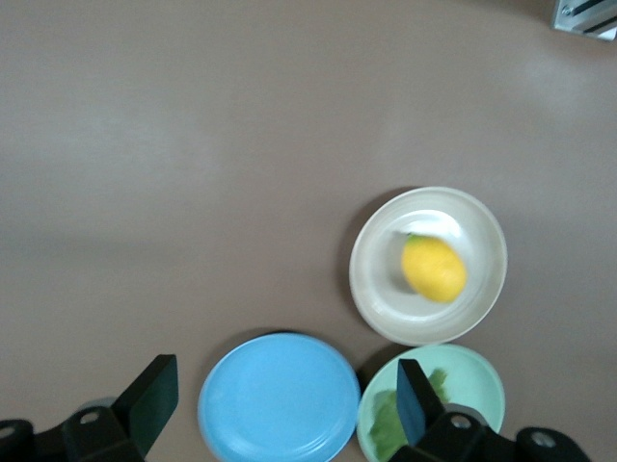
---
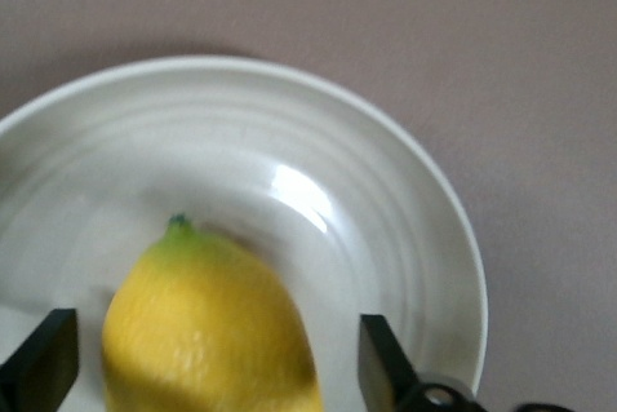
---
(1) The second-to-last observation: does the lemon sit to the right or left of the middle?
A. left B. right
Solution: B
